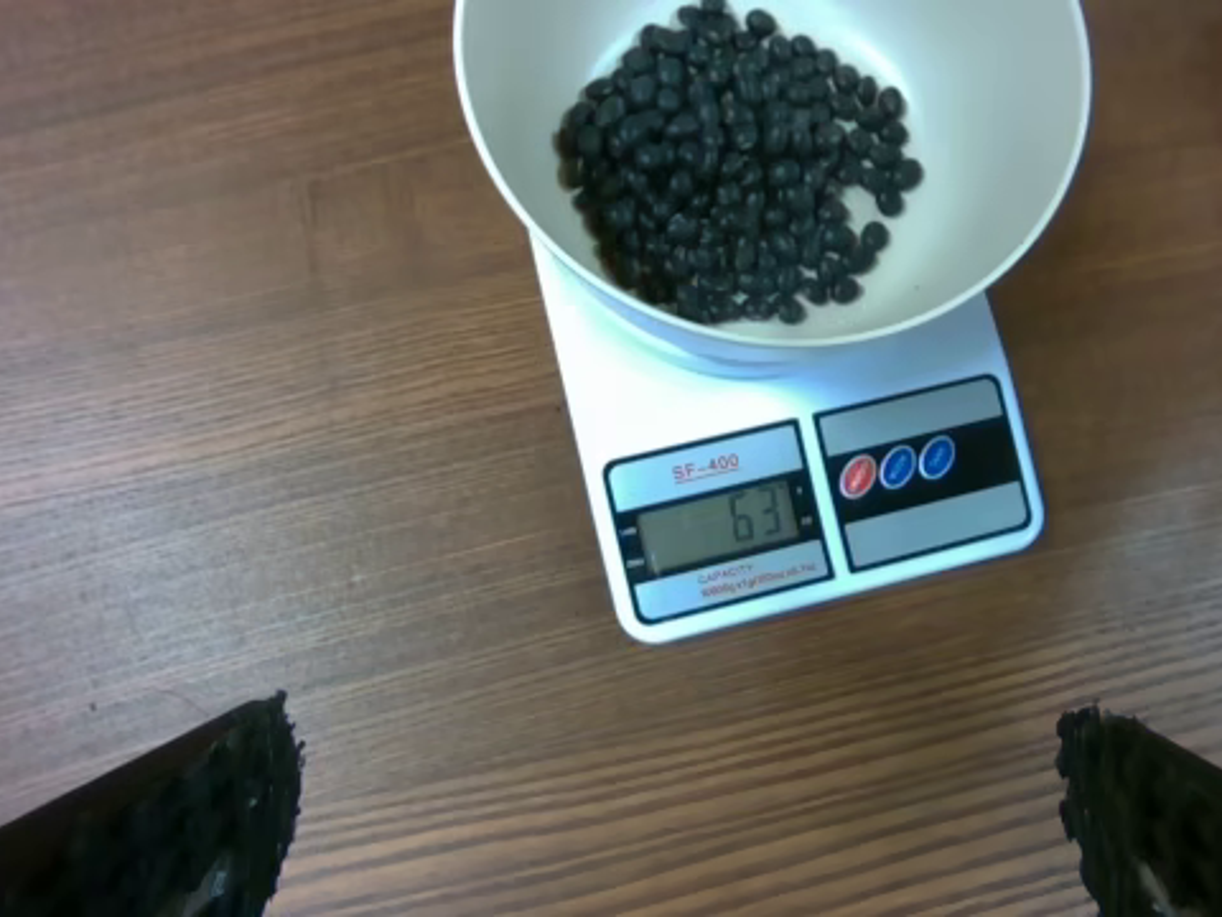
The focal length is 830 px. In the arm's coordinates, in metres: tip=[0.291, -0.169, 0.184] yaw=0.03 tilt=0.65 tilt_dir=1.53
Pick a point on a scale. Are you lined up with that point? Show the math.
Scale: pixel (826, 482)
Where the gripper would land if lowered straight down: (665, 667)
Offset right in the image ≈ 0.052 m
Offset up in the image ≈ 0.062 m
Image right, in the arm's axes = (cos(yaw), sin(yaw)) = (cos(0.03), sin(0.03)) = (1.000, 0.030)
Image up, in the arm's axes = (-sin(yaw), cos(yaw)) = (-0.030, 1.000)
Move = offset right * image right + offset up * image up = 0.052 * (1.000, 0.030) + 0.062 * (-0.030, 1.000) = (0.050, 0.064) m
New position = tip + move = (0.291, -0.169) + (0.050, 0.064) = (0.341, -0.105) m
Distance to move = sqrt(0.050^2 + 0.064^2) = 0.081 m
Lined up (within 0.02 m)? 0.081 >= 0.02, so no
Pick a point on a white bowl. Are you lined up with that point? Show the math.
White bowl: pixel (983, 59)
Where the gripper would land if lowered straight down: (665, 667)
Offset right in the image ≈ 0.094 m
Offset up in the image ≈ 0.188 m
Image right, in the arm's axes = (cos(yaw), sin(yaw)) = (cos(0.03), sin(0.03)) = (1.000, 0.030)
Image up, in the arm's axes = (-sin(yaw), cos(yaw)) = (-0.030, 1.000)
Move = offset right * image right + offset up * image up = 0.094 * (1.000, 0.030) + 0.188 * (-0.030, 1.000) = (0.088, 0.191) m
New position = tip + move = (0.291, -0.169) + (0.088, 0.191) = (0.379, 0.022) m
Distance to move = sqrt(0.088^2 + 0.191^2) = 0.210 m
Lined up (within 0.02 m)? 0.210 >= 0.02, so no
